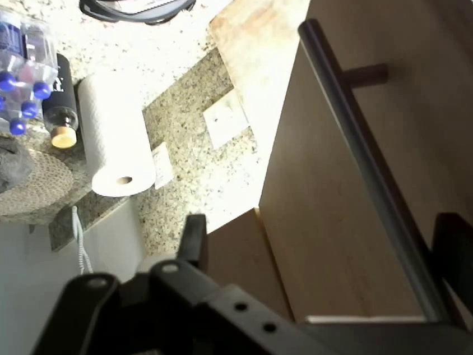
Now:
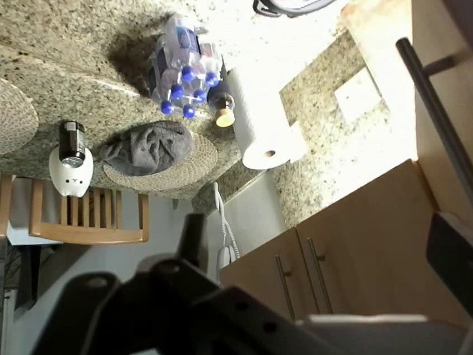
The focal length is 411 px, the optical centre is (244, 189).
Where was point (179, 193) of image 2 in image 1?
[30, 218]
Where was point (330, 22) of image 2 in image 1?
[198, 34]
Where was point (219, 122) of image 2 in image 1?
[55, 143]
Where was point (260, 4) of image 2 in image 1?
[85, 4]
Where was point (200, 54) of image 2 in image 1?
[25, 57]
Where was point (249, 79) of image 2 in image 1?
[104, 91]
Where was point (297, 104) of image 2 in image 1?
[165, 123]
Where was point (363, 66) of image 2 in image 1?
[232, 87]
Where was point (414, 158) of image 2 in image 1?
[257, 208]
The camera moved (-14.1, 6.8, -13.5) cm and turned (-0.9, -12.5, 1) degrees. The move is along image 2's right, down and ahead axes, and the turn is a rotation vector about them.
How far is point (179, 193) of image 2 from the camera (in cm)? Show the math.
Match in image 1: (30, 218)
Lens distortion: small
Corrected for the turn = (30, 218) rotated by (0.9, 12.5, -1) degrees = (134, 212)
Shift in x = 134 − 179 = -45 px
Pixels from centre = 134 − 244 = -110 px
Depth = (focal length × move right − pixels from centre × move ahead) ÷ shift = (411 × (-14.1) − (-110) × (-13.5)) ÷ (-45) = (-5795.1 − 1485) ÷ (-45) = -7280.1 ÷ (-45) = 161.8 cm
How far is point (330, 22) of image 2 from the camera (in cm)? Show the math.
Match in image 1: (198, 34)
Lens distortion: small
Corrected for the turn = (198, 34) rotated by (0.9, 12.5, -1) degrees = (285, 27)
Shift in x = 285 − 330 = -45 px
Pixels from centre = 285 − 244 = 41 px
Depth = (focal length × move right − pixels from centre × move ahead) ÷ shift = (411 × (-14.1) − 41 × (-13.5)) ÷ (-45) = (-5795.1 − (-553.5)) ÷ (-45) = -5241.6 ÷ (-45) = 116.5 cm
